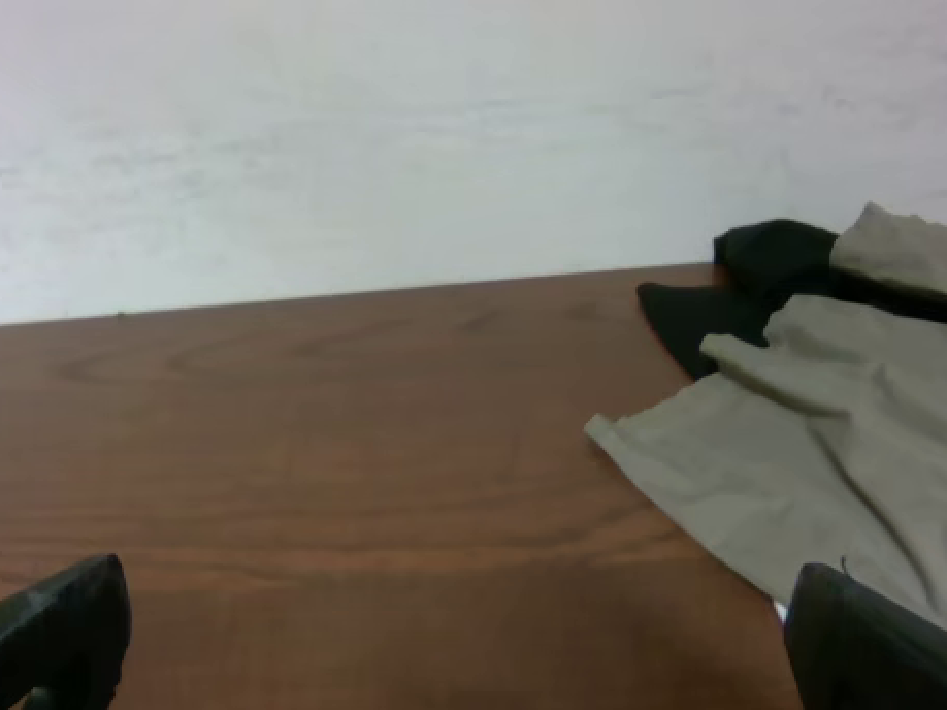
how far ahead along the gripper direction is the cloth seen at 892,446
Options: 19 centimetres | 10 centimetres | 5 centimetres | 3 centimetres
19 centimetres

does the gripper need to shift left to line up with the cloth seen at 892,446
Options: No | Yes
No

